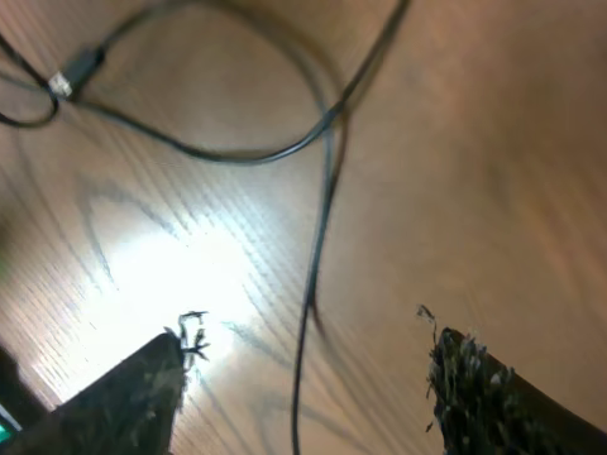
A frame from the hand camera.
- pixel (x=283, y=214) depth: 28.6 centimetres.
- pixel (x=82, y=262) distance from pixel (x=111, y=181): 7.0 centimetres.
- range to pixel (x=28, y=104): 29.9 centimetres.
- pixel (x=283, y=214) ↔ pixel (x=505, y=219) distance: 14.6 centimetres.
- pixel (x=111, y=181) observed depth: 30.1 centimetres.
- camera depth of pixel (x=82, y=262): 31.7 centimetres.
- measured depth of pixel (x=234, y=57): 27.2 centimetres.
